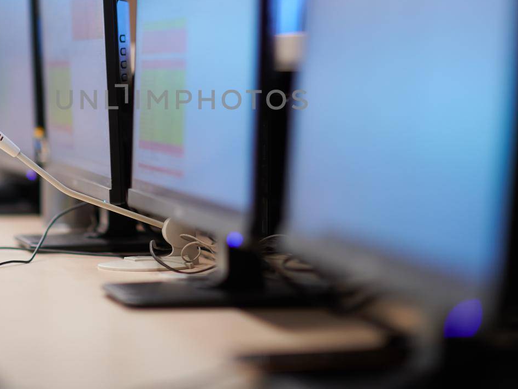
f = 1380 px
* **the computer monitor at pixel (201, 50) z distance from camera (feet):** 4
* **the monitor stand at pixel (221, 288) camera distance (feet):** 4
